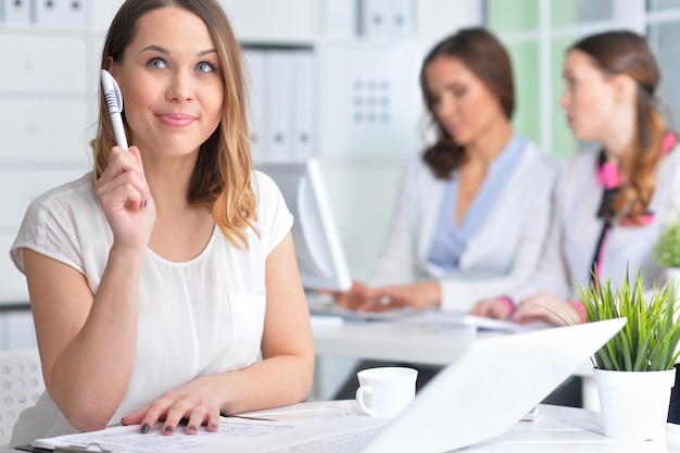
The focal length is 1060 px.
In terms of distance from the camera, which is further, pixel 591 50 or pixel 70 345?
pixel 591 50

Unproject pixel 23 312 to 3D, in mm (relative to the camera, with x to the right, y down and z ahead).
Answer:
(-1015, 275, 3395)

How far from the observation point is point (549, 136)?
3.99 metres

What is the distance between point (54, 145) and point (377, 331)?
1.49m

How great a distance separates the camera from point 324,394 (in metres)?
3.94

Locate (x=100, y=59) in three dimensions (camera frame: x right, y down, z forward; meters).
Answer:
(-0.40, -0.28, 1.75)

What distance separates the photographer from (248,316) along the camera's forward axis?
1693mm

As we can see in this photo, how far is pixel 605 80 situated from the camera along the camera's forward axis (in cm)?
294

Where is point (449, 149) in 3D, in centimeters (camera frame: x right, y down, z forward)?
(34, -24, 330)

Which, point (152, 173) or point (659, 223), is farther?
point (659, 223)

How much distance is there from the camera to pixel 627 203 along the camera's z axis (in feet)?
9.12

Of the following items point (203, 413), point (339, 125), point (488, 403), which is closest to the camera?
point (488, 403)

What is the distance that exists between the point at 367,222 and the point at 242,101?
7.43 feet

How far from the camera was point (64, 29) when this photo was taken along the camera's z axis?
341cm

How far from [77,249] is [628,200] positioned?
1.65 metres

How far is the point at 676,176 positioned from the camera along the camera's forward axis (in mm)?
2734

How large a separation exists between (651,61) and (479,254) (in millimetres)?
727

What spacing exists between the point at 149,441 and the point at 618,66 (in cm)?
205

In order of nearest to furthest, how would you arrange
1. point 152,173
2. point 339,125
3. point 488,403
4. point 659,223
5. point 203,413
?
point 488,403
point 203,413
point 152,173
point 659,223
point 339,125

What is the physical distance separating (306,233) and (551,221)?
91 centimetres

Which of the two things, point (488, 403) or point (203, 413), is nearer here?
point (488, 403)

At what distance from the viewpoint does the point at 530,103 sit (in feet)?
13.4

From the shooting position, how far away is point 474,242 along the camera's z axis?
312 centimetres
